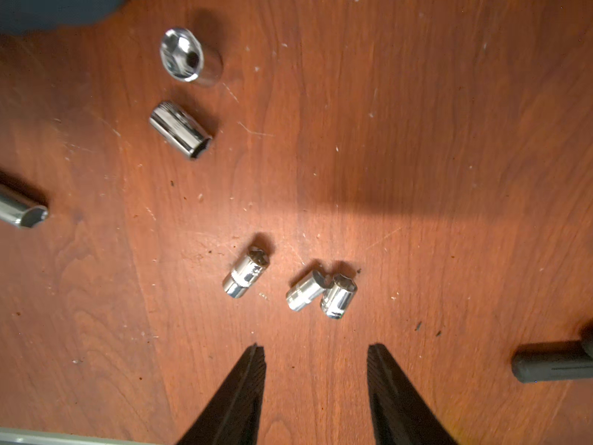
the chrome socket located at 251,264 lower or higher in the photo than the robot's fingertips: higher
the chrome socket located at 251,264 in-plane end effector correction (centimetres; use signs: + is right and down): (-4.1, -0.2)
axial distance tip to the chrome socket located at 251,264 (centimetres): 5.4
